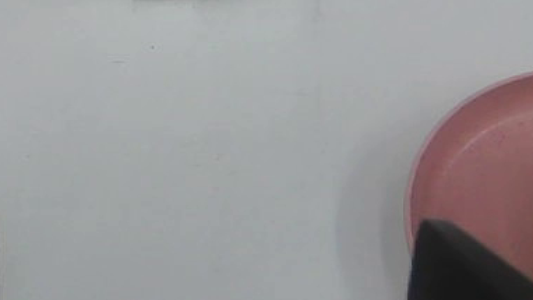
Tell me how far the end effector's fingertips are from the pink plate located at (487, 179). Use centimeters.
30.3
